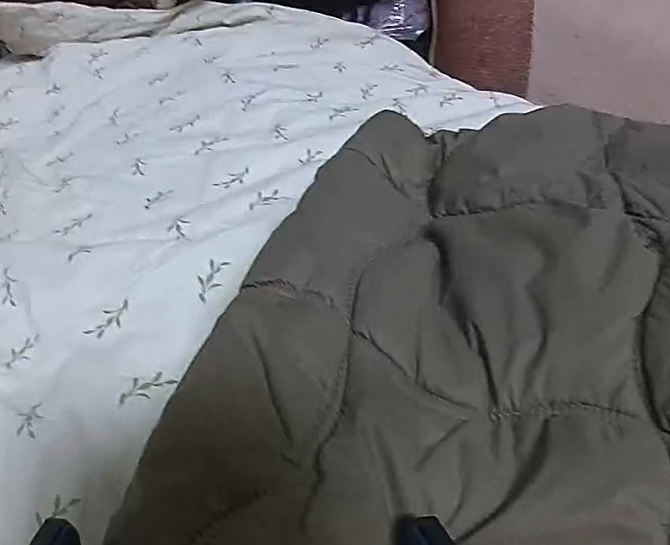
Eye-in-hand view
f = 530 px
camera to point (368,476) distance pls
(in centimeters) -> Somewhere near 10.8 centimeters.
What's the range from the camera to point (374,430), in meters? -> About 0.118 meters from the camera.
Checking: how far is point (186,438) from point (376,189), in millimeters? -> Looks like 128 millimeters.
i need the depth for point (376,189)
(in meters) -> Its depth is about 0.210 meters.
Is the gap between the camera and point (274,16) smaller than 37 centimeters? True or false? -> false
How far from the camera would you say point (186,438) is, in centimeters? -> Roughly 11.7 centimeters.
